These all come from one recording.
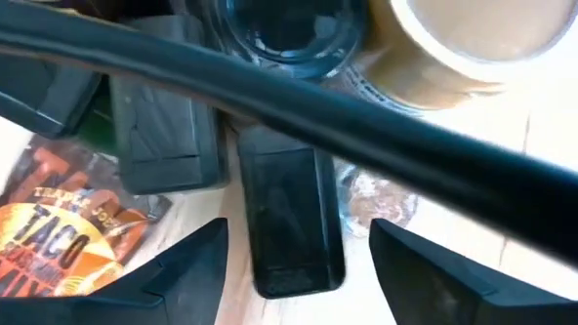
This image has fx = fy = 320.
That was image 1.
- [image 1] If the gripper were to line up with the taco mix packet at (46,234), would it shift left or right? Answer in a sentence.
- The lateral correction needed for the taco mix packet at (46,234) is to the left.
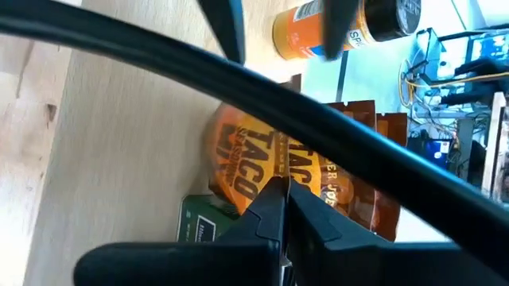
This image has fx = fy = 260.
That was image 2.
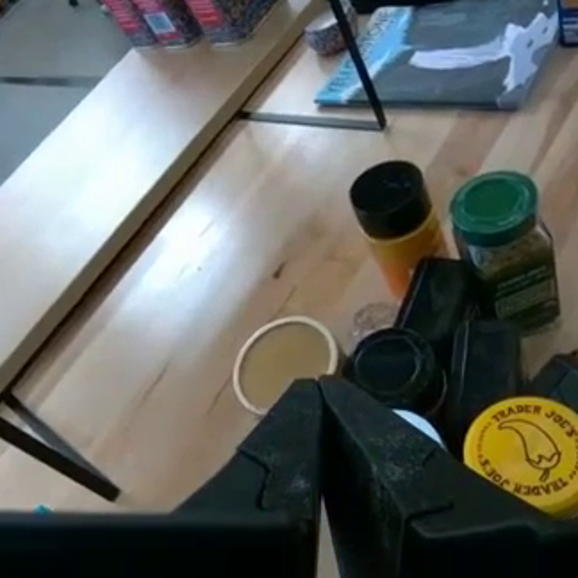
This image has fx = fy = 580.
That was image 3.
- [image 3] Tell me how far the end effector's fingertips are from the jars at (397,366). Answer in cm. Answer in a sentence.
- The Euclidean distance from the gripper fingertips to the jars at (397,366) is 17.4 cm.
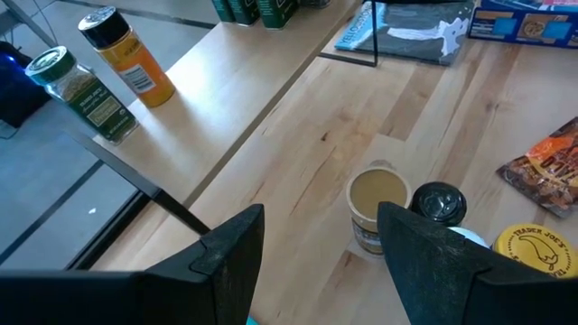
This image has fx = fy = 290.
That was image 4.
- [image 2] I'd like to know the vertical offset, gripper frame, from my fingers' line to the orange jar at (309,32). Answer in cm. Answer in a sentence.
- Relative to where the jaws point in the wrist view, the orange jar at (309,32) is 6.8 cm up.
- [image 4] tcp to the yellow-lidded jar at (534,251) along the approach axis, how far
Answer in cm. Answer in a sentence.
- Along where the gripper points, the separation between its tips and the yellow-lidded jar at (534,251) is 8.4 cm.
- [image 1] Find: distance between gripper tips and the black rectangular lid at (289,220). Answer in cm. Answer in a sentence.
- The gap from the gripper tips to the black rectangular lid at (289,220) is around 1.0 cm.
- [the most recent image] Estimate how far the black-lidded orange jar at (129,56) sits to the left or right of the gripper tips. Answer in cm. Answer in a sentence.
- The left-right offset of the black-lidded orange jar at (129,56) with respect to the end effector is 19.3 cm to the left.
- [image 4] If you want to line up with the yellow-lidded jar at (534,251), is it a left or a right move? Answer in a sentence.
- To bring the tool in line with the yellow-lidded jar at (534,251), nudge it right.
